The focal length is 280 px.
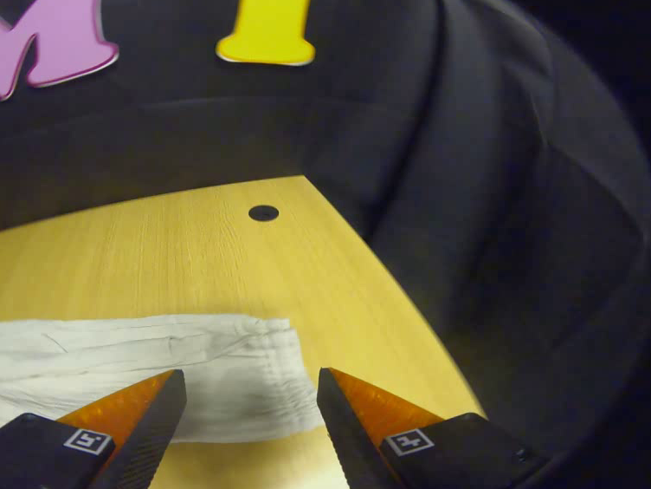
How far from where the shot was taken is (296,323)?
31.5cm

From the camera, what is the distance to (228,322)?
0.931ft

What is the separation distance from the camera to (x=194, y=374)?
223 mm

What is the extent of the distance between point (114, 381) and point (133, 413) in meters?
0.192

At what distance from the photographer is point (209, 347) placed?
0.253m

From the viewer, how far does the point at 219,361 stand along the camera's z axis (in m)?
0.243

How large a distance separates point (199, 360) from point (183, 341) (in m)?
0.032

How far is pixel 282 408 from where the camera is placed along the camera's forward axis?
220mm

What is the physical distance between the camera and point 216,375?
0.754 ft

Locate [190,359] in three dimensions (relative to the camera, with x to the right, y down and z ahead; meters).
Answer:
(-0.131, 0.134, 0.235)

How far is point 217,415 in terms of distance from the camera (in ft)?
0.645

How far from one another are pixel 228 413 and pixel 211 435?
0.102 ft

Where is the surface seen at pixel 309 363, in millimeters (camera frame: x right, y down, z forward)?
(-11, 144, 274)
